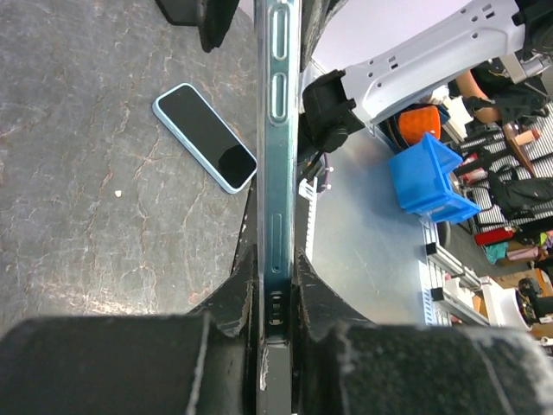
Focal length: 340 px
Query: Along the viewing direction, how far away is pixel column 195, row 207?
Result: Somewhere near 40.1 centimetres.
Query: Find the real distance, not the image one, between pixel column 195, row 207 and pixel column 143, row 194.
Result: Roughly 6.3 centimetres.
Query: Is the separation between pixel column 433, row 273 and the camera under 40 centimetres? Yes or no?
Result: no
